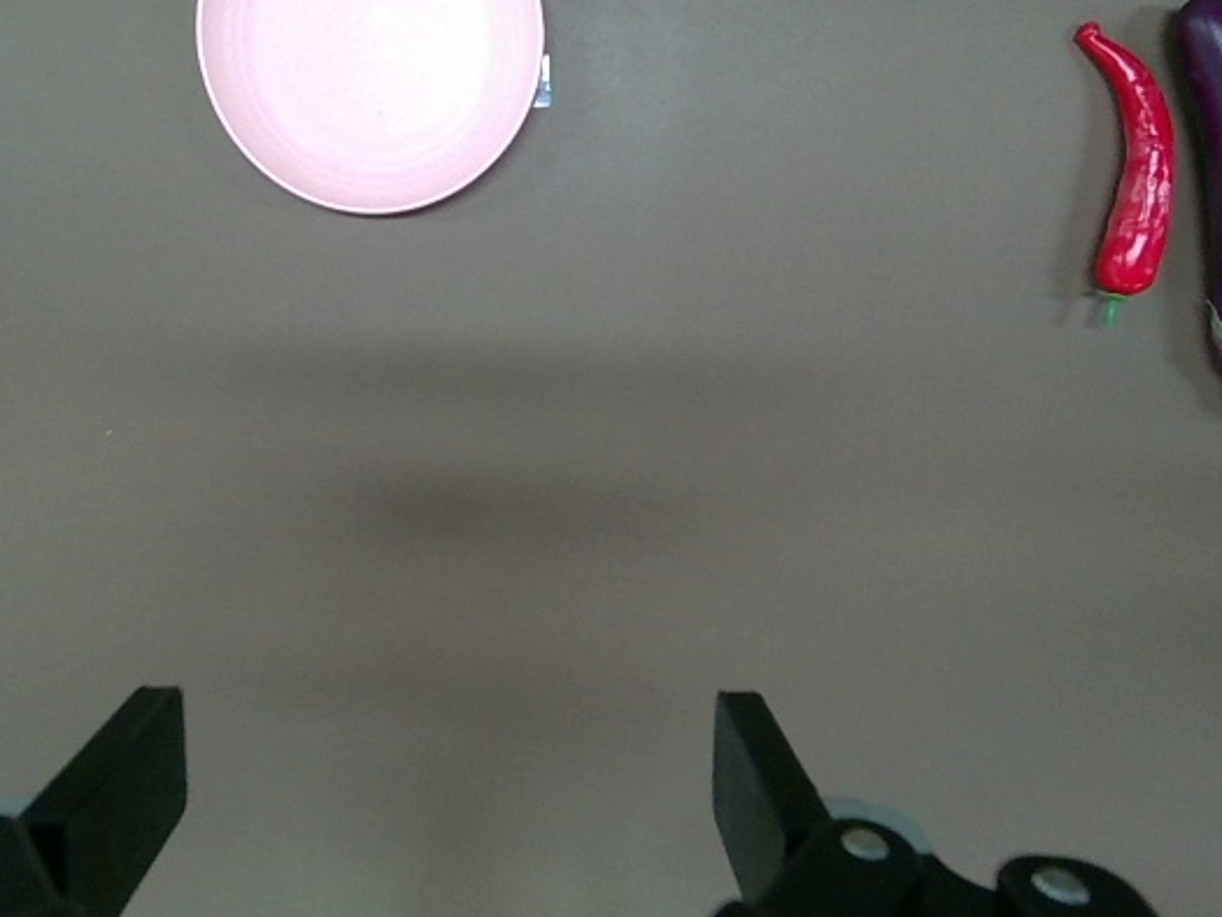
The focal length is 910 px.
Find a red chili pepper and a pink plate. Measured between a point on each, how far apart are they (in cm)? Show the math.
Red chili pepper: at (1132, 252), depth ≈ 52.5 cm
Pink plate: at (371, 15), depth ≈ 52.8 cm
Difference across the image ≈ 46.8 cm
Depth difference = 52.8 - 52.5 = 0.3 cm
Distance = sqrt(difference across the image^2 + depth difference^2) = sqrt(46.8^2 + 0.3^2) = 46.8 cm
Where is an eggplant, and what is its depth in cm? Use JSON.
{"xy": [1209, 22], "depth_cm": 49.7}
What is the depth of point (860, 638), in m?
0.602
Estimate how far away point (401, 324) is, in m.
0.568
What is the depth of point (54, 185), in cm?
55.7
